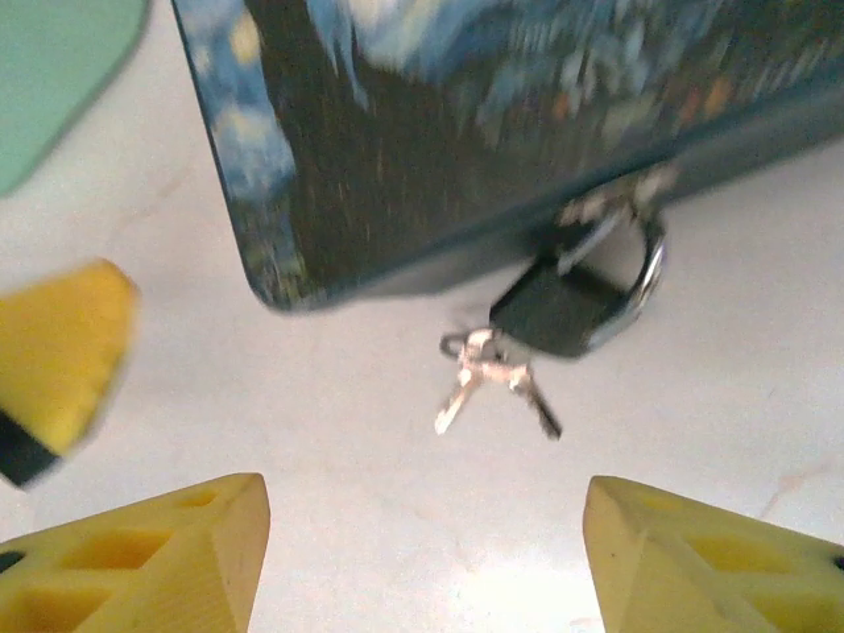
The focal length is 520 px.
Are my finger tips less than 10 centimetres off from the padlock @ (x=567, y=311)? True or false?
True.
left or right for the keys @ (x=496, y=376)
My answer: right.
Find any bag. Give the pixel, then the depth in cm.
I can't tell, because I don't see any bag.
